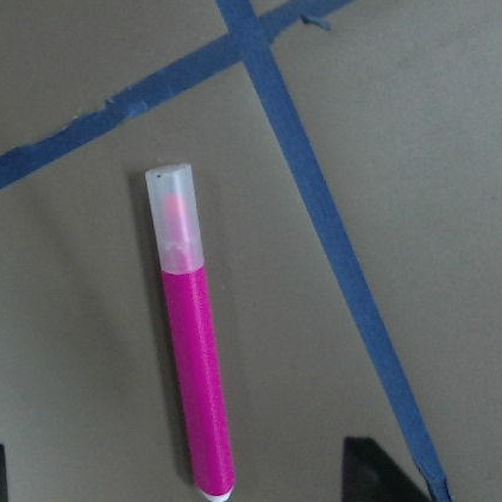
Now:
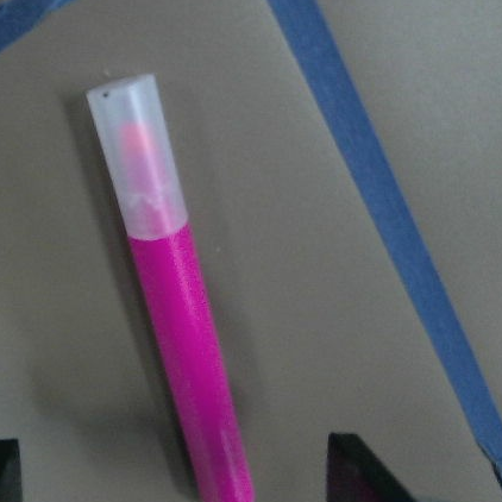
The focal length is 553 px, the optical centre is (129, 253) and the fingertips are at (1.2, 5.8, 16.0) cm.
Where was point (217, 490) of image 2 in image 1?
[207, 471]
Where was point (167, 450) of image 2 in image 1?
[170, 437]
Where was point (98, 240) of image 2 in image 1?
[139, 272]
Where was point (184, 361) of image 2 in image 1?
[192, 366]
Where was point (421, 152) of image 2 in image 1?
[372, 233]
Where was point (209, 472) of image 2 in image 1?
[203, 457]
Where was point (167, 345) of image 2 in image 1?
[180, 354]
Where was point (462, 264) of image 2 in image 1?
[402, 316]
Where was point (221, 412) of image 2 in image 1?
[217, 411]
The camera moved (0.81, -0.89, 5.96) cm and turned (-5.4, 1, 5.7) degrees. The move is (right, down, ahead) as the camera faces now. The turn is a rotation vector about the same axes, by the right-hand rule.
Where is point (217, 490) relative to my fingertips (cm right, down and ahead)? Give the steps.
Match in image 1: (207, 471)
Lens distortion: small
With the camera's turn undone = (207, 471) rotated by (5.4, -1, -5.7) degrees = (213, 404)
Shift in y = 404 - 490 = -86 px
Pixels from centre = 404 - 253 = 151 px
Depth = (focal length · move down - pixels from centre · move ahead) / shift = (553 · (-0.89) - 151 · 5.96) / (-86) = (-492.17 - 899.96) / (-86) = -1392.13 / (-86) = 16.2 cm
Right of the camera = (x - centre x) · depth / focal length = (217 - 129) · 16.2 / 553 = 2.6 cm
Down from the camera = (y - centre y) · depth / focal length = (490 - 253) · 16.2 / 553 = 6.9 cm
Offset = (right, down, depth) - fingertips = (2.6, 6.9, 16.2) - (1.2, 5.8, 16.0) = (1.4, 1.1, 0.2) cm
Would closing now pinch that exact spot? maybe
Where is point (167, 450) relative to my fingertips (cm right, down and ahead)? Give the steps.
Match in image 1: (170, 437)
Lens distortion: small
With the camera's turn undone = (170, 437) rotated by (5.4, -1, -5.7) degrees = (174, 376)
Shift in y = 376 - 450 = -74 px
Pixels from centre = 376 - 253 = 123 px
Depth = (focal length · move down - pixels from centre · move ahead) / shift = (553 · (-0.89) - 123 · 5.96) / (-74) = (-492.17 - 733.08) / (-74) = -1225.25 / (-74) = 16.6 cm
Right of the camera = (x - centre x) · depth / focal length = (167 - 129) · 16.6 / 553 = 1.1 cm
Down from the camera = (y - centre y) · depth / focal length = (450 - 253) · 16.6 / 553 = 5.9 cm
Offset = (right, down, depth) - fingertips = (1.1, 5.9, 16.6) - (1.2, 5.8, 16.0) = (-0.1, 0.1, 0.6) cm
Would closing now pinch that exact spot? yes
